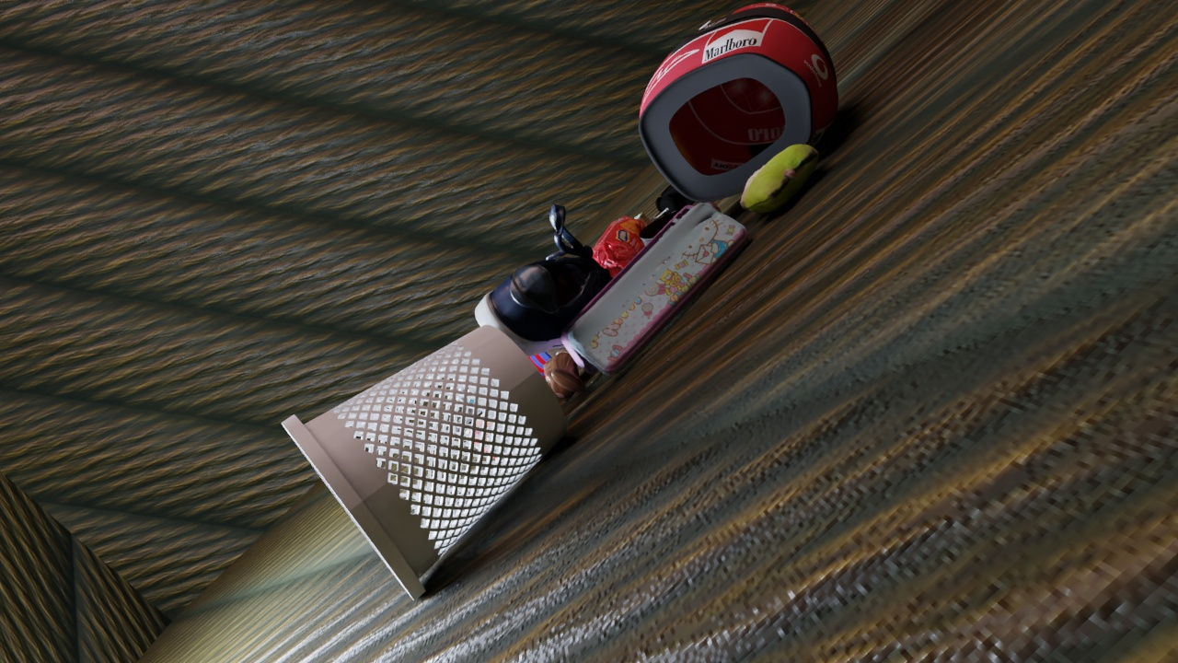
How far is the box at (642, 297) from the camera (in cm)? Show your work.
Edges: (579, 361), (725, 214)
Physical size ~ 21.8 cm
Apparent size = sqrt((725 - 579)**2 + (361 - 214)**2) = 207 px
Focal length ~ 840 px
Distance from the camera = focal length * physical size / apparent size = 840 * 21.8 / 207 = 88.5 cm
